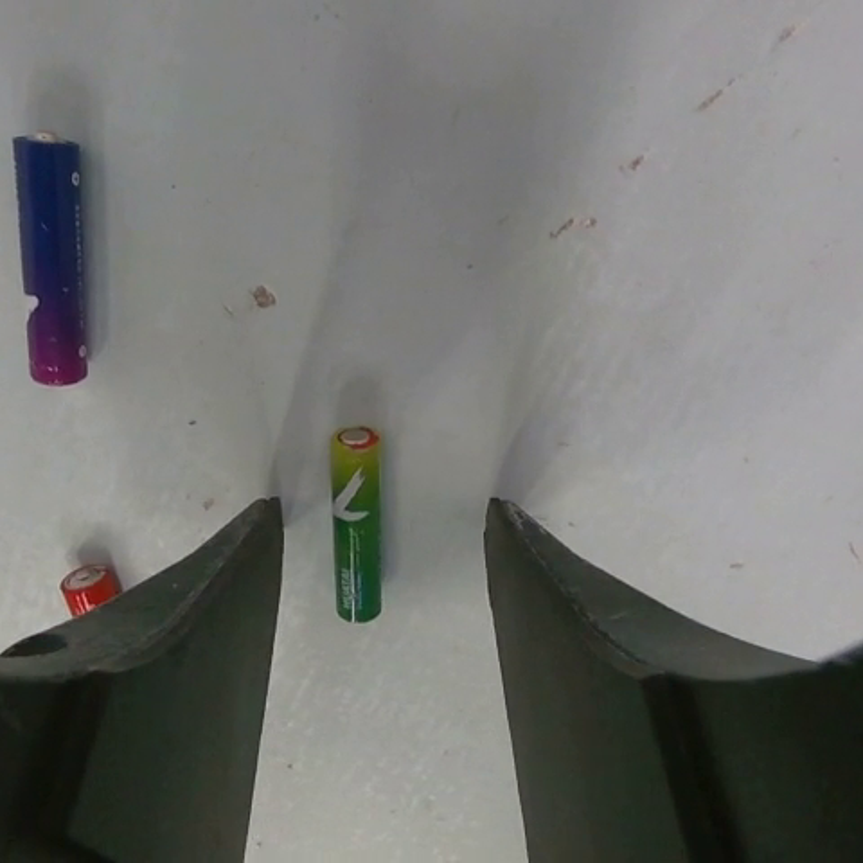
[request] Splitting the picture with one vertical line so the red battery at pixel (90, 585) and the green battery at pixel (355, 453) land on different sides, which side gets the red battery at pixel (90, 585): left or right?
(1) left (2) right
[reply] (1)
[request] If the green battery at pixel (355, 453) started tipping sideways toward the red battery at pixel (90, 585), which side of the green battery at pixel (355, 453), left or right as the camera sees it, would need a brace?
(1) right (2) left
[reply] (2)
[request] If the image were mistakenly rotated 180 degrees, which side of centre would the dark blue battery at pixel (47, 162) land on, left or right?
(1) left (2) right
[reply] (2)
